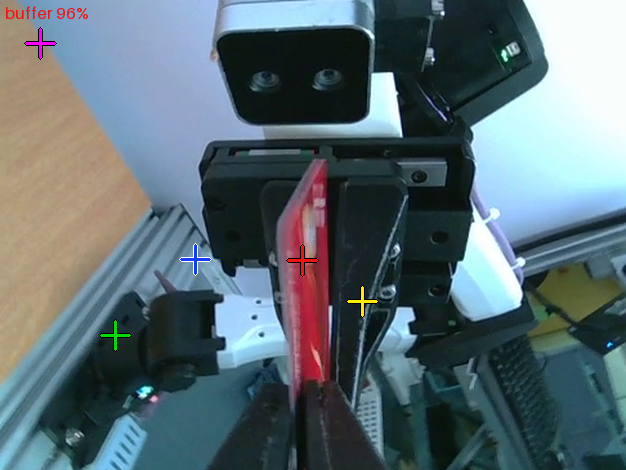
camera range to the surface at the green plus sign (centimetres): 54.9
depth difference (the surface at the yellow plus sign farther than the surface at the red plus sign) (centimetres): 5.4
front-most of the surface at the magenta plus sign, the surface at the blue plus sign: surface at the magenta plus sign
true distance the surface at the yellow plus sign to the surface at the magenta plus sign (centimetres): 64.5
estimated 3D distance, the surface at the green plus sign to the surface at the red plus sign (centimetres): 51.5
